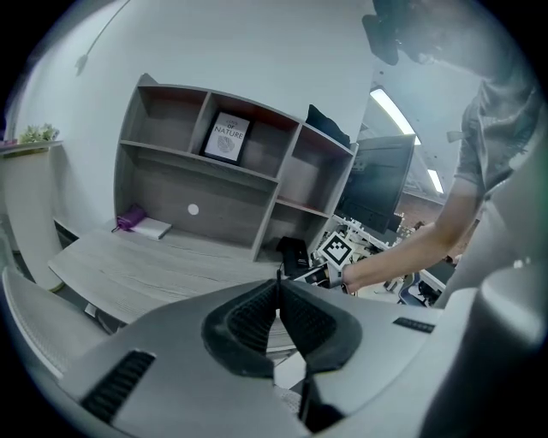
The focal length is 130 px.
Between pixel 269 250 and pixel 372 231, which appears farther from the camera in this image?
pixel 372 231

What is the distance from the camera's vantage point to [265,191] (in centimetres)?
51.7

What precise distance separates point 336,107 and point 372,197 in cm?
63.2

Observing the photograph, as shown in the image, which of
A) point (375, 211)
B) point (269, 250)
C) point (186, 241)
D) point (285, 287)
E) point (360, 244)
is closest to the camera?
point (285, 287)

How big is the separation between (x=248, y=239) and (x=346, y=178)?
0.511 meters

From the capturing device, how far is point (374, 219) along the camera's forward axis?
0.747 m

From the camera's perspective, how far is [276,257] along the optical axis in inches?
25.10

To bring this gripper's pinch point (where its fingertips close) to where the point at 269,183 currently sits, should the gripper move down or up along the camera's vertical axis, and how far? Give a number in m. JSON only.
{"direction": "up", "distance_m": 0.200}

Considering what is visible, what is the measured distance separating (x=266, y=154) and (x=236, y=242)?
1.359ft

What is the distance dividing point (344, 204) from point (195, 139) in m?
1.091

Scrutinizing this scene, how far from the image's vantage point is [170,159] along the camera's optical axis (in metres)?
0.388

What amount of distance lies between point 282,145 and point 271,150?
0.047 m

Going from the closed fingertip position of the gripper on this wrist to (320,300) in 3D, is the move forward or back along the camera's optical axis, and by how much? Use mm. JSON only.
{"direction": "back", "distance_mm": 38}

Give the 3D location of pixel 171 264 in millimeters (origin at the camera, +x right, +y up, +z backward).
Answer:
(-365, -158, -363)

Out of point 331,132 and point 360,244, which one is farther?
point 360,244

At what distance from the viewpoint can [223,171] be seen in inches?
17.89

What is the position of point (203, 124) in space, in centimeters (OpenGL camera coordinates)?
(-26.1, 34.3, -36.3)

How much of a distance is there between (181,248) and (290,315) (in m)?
0.549

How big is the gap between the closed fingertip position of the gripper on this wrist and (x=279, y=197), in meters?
0.445

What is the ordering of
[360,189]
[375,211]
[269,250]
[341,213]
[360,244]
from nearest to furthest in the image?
[269,250], [375,211], [360,189], [341,213], [360,244]

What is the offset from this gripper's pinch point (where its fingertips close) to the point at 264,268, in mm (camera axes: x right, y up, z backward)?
(-61, -160, -432)

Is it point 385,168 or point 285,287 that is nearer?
point 285,287

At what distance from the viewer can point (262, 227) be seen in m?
0.465

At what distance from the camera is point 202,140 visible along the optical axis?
1.284 feet

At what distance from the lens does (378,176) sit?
2.447 feet

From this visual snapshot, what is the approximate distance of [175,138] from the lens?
1.222 ft

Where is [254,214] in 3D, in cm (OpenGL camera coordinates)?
(-9.4, 2.4, -55.7)
